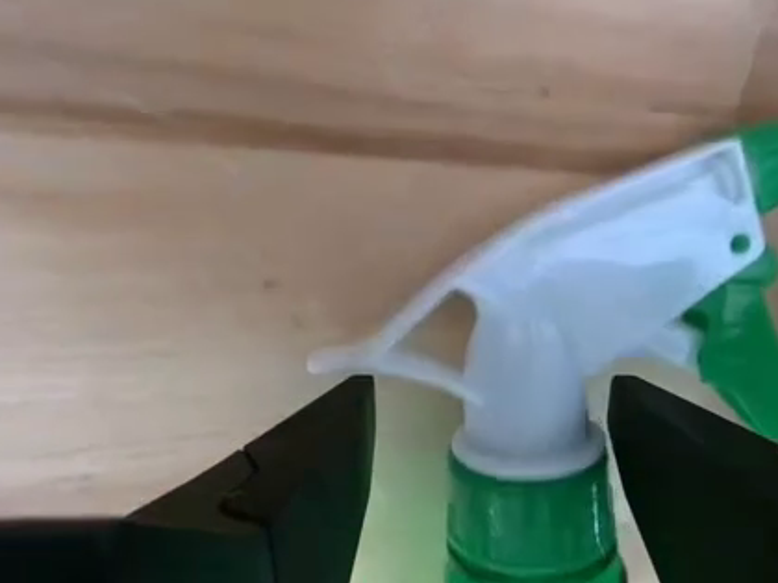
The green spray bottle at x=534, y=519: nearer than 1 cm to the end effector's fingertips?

no

